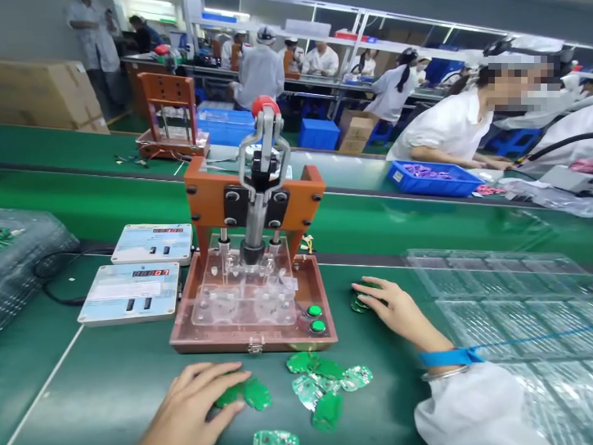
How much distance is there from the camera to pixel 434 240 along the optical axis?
69.23 inches

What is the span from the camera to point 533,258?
24.67 inches

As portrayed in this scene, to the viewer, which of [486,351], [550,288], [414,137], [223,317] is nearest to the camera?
[223,317]

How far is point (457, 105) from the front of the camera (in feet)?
3.71

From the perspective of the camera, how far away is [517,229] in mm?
1249

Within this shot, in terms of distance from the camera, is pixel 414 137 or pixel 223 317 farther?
pixel 414 137

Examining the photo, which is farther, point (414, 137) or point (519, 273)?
point (414, 137)

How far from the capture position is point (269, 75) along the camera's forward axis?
111.47 inches

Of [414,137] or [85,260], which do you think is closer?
[85,260]

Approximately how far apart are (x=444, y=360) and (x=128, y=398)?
0.37 meters

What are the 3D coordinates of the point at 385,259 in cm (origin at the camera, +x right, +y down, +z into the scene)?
(18.4, 10.5, 55.0)

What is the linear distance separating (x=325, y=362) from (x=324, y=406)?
0.06 m

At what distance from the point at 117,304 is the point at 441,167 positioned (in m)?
1.09

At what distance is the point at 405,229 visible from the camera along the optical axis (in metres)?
1.73

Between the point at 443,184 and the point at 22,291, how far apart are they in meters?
1.04

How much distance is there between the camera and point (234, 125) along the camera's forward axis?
189.9cm

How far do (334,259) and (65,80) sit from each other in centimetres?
214.7

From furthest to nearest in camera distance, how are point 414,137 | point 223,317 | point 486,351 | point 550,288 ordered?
point 414,137 → point 550,288 → point 486,351 → point 223,317

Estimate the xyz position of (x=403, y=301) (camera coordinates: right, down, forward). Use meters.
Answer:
(0.152, 0.151, 0.365)

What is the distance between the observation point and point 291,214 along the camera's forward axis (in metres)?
0.25

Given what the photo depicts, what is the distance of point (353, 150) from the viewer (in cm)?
350.5

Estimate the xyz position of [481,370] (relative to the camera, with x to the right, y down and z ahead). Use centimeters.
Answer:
(20.7, 22.1, 28.3)

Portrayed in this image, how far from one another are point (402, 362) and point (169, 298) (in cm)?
36.1
